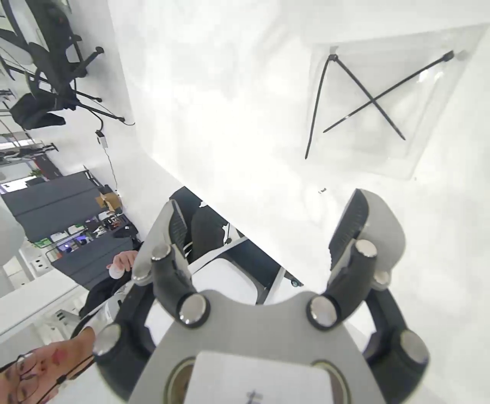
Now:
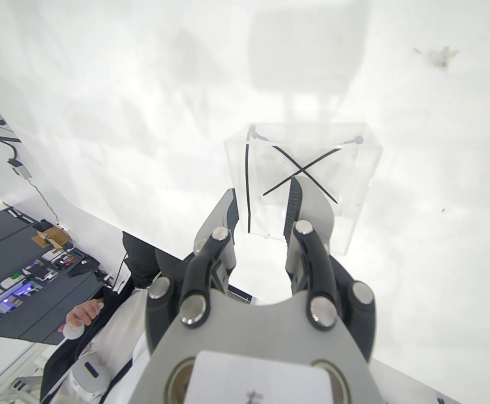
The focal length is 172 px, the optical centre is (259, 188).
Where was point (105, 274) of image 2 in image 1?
[139, 242]
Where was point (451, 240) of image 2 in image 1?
out of view
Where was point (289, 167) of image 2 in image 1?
[359, 98]
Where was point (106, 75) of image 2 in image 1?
[215, 17]
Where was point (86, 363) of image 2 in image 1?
[119, 301]
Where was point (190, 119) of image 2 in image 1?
[276, 53]
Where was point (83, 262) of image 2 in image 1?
[126, 228]
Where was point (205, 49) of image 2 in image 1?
out of view
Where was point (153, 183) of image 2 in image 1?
[222, 126]
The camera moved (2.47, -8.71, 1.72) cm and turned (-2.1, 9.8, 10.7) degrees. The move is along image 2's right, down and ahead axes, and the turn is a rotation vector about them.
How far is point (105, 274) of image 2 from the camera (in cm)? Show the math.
Same point in image 1: (139, 242)
Lens distortion: small
Without the rotation = (139, 242) rotated by (2.1, -9.8, -10.7) degrees = (105, 269)
Disparity in y = 269 - 274 = -5 px, too small to triangulate
Depth by eye ~ 421.6 cm
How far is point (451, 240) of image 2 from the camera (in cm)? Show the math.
Same point in image 1: out of view, so can't triangulate
Depth by eye ~ 14.4 cm
